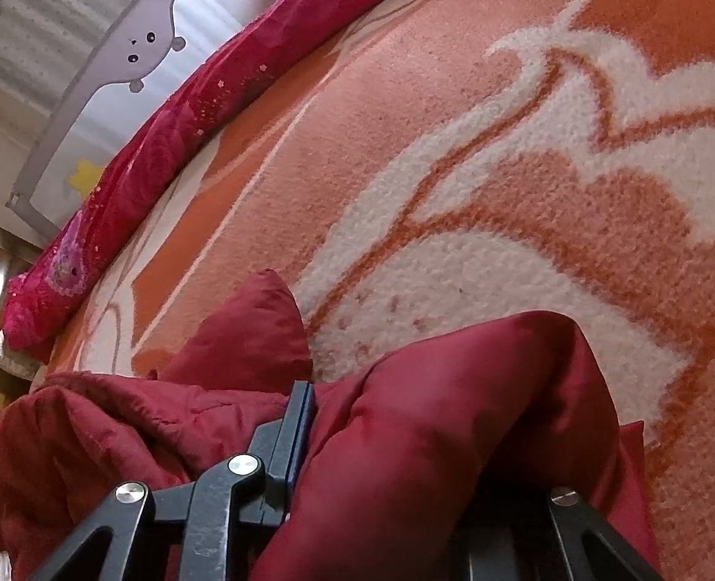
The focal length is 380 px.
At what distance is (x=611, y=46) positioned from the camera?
177 millimetres

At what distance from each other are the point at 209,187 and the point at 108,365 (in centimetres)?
29.9

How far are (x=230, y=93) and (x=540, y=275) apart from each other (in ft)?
2.075

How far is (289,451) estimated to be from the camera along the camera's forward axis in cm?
9.0

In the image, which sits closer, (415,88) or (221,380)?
(221,380)

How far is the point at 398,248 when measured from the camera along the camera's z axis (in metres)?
0.214

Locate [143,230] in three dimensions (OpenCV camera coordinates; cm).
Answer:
(-42.1, -12.0, 65.1)

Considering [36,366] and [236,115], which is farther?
[36,366]

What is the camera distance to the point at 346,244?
24.4cm

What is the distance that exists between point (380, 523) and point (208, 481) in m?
0.041

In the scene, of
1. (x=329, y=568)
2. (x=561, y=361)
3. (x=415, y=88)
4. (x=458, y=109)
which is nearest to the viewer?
(x=329, y=568)

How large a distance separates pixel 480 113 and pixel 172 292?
14.35 inches

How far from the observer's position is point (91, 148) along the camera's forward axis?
3.604 feet

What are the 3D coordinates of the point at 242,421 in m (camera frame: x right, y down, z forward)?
(-0.042, 0.048, 0.128)

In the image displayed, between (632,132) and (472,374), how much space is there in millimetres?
175

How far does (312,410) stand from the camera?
0.360 feet

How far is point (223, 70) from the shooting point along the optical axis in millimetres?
574

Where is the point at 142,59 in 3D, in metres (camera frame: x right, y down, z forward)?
(-0.711, -0.780, 0.931)

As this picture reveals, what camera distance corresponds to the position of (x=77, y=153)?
109.2 centimetres

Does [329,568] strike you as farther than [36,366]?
No

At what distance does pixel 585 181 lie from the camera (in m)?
0.158

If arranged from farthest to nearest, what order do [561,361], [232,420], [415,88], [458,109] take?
[415,88] → [458,109] → [232,420] → [561,361]

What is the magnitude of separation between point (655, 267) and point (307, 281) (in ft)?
0.675
